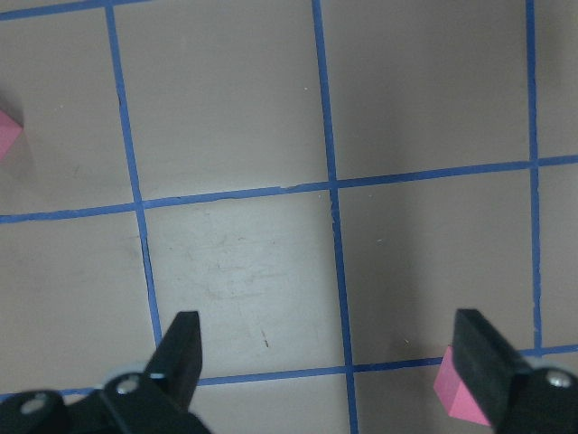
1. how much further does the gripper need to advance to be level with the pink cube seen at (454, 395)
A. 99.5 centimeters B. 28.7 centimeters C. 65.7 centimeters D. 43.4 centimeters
B
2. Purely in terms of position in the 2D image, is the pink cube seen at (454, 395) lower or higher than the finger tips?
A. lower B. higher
A
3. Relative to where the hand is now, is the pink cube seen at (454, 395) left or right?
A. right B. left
A
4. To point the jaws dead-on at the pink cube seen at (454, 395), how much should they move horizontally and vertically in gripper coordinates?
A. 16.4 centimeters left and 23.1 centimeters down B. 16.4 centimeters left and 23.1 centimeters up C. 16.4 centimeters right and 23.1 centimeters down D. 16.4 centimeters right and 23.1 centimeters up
C
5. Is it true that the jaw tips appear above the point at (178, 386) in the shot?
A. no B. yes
B
